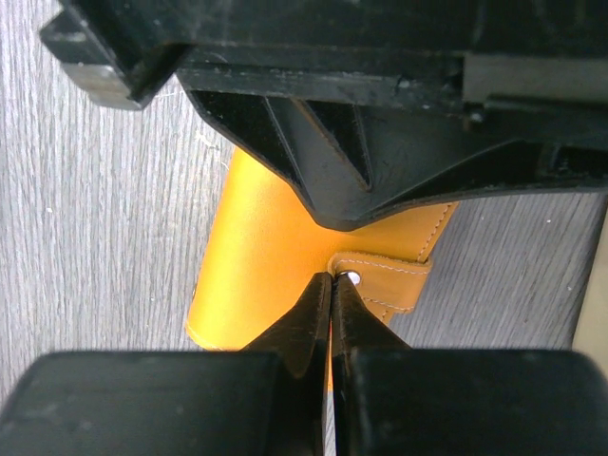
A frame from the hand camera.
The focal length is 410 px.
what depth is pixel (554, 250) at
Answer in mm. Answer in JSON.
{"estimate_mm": 155}
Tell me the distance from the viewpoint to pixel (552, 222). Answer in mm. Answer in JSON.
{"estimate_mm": 151}
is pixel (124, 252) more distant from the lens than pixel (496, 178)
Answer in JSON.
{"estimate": true}
